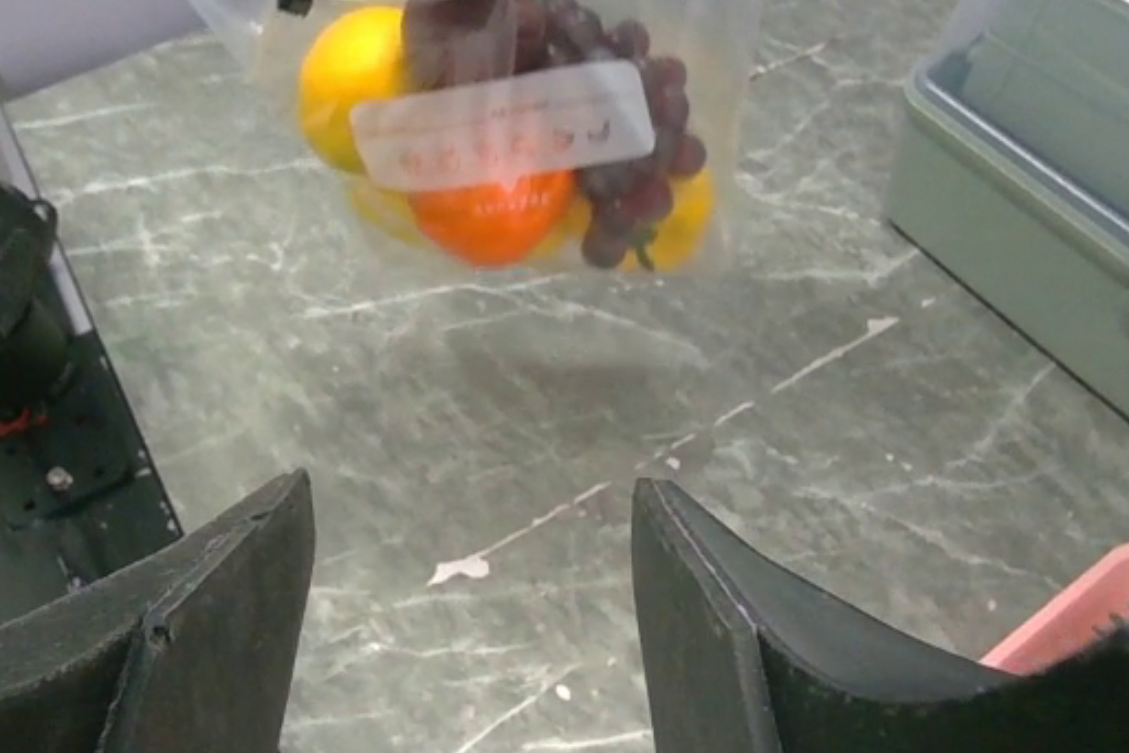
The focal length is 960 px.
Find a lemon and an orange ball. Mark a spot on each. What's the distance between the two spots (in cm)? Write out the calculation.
Lemon: pixel (346, 71), depth ≈ 39.4 cm
Orange ball: pixel (489, 221), depth ≈ 40.5 cm
Offset in the image plane ≈ 8.4 cm
Depth offset = 40.5 - 39.4 = 1.1 cm
Straight-line distance = √(offset in the image plane² + depth offset²) = √(8.4² + 1.1²) = 8.5 cm
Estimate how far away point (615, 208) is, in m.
0.417
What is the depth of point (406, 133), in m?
0.390
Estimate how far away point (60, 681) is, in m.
0.068
